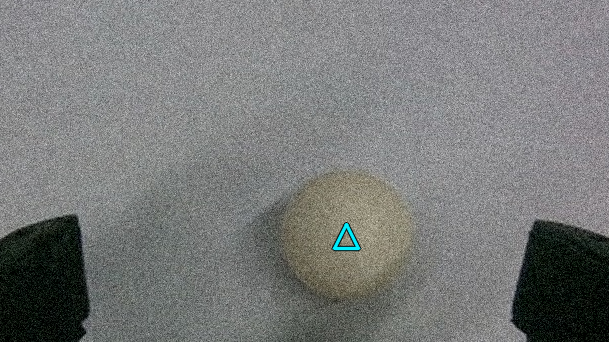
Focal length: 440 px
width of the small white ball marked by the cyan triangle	3.9 cm
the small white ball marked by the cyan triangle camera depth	12.2 cm
